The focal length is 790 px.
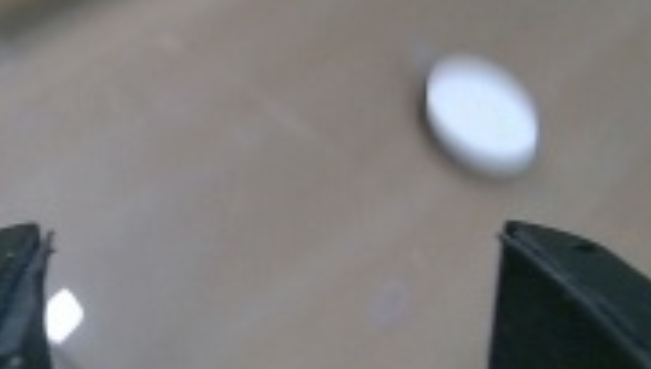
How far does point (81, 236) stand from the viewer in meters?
0.178

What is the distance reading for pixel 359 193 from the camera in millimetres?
220

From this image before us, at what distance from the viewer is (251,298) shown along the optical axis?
0.189 m

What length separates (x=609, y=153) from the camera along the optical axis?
270mm

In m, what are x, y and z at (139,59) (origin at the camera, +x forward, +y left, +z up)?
(0.213, 0.052, 0.034)

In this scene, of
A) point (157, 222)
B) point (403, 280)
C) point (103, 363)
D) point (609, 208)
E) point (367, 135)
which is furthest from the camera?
point (609, 208)

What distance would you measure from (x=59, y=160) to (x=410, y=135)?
104 mm

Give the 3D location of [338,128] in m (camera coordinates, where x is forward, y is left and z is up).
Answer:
(0.229, -0.003, 0.016)

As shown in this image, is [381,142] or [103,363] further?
[381,142]

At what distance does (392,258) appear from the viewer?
0.698ft

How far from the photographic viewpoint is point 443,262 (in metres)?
0.219

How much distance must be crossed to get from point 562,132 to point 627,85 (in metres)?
0.043

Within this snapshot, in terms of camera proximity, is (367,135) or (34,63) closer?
(34,63)

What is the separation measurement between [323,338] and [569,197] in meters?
0.101

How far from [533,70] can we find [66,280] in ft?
0.575

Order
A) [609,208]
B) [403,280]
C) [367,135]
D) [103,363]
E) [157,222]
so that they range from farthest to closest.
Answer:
[609,208]
[367,135]
[403,280]
[157,222]
[103,363]

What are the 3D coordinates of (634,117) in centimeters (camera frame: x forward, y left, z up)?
(28.6, -10.2, 2.2)

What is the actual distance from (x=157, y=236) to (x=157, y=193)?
12 millimetres

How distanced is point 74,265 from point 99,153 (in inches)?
1.27

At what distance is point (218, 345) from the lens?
0.179 meters

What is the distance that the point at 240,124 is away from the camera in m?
0.215

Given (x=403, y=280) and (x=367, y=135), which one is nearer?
(x=403, y=280)

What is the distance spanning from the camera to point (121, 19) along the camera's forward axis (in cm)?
21.7
